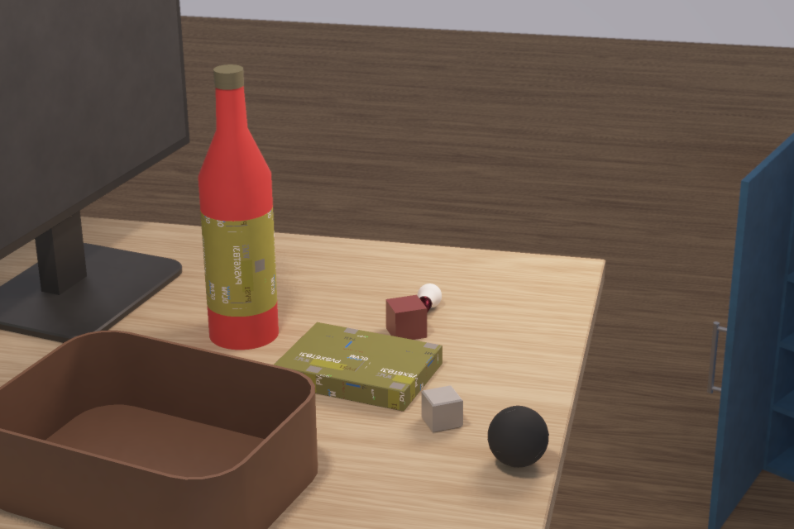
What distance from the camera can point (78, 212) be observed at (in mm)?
1689

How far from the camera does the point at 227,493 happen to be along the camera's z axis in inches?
47.73

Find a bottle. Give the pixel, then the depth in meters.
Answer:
(237, 226), 1.517 meters

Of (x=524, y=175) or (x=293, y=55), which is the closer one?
(x=524, y=175)

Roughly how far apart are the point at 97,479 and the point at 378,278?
57.2 centimetres

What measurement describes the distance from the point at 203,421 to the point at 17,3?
47.3cm

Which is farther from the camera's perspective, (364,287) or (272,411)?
(364,287)

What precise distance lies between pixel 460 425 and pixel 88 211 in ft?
10.205

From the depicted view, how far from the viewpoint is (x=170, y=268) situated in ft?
5.724

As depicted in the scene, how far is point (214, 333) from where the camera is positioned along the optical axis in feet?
5.196

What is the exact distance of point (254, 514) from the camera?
49.21 inches

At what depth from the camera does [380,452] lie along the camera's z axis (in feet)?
4.556

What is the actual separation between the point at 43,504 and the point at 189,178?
3.370 metres

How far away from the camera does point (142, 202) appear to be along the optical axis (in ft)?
14.511

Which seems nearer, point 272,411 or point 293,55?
point 272,411

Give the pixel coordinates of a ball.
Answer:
[518,436]

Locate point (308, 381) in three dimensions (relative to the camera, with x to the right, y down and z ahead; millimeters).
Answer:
(-80, 107, 1342)

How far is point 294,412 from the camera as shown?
4.235ft

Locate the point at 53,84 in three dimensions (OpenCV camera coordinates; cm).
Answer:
(-37.1, -19.4, 158.9)
